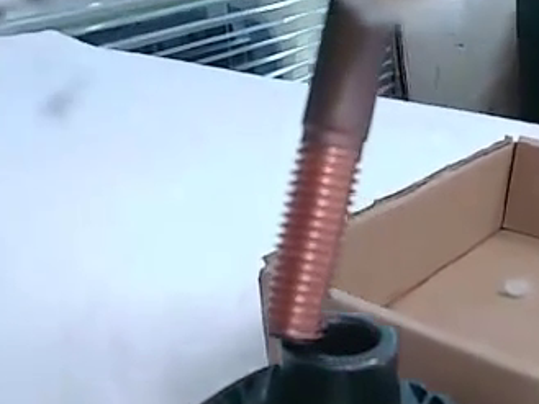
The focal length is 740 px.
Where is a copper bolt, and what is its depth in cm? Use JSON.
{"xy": [353, 51], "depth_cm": 10.5}
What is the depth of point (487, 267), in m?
0.295
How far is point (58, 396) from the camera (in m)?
0.239
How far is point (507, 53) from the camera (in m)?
1.307
